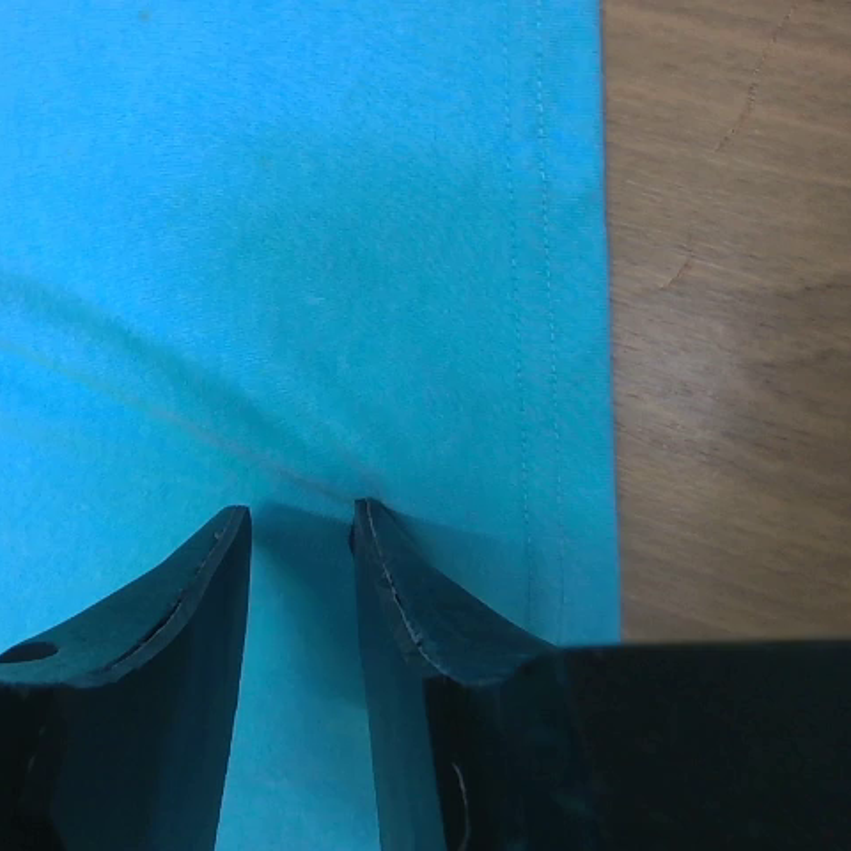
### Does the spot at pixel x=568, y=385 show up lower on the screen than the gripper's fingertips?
No.

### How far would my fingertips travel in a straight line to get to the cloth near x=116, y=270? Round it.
It's 7 centimeters.

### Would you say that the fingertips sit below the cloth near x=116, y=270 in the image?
Yes.

